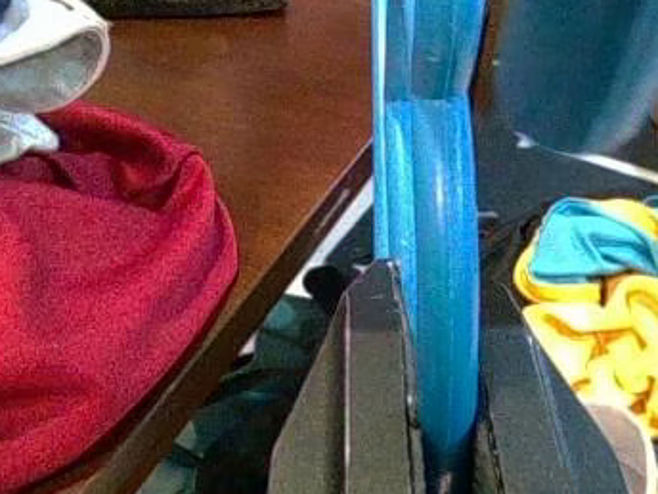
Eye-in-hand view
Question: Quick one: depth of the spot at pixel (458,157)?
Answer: Around 3.1 in.

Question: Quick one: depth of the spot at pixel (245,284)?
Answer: Around 14.1 in.

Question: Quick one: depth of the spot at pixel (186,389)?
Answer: Around 12.6 in.

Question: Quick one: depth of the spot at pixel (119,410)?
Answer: Around 11.0 in.

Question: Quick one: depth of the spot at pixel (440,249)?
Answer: Around 3.1 in.

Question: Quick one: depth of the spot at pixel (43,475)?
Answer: Around 10.4 in.

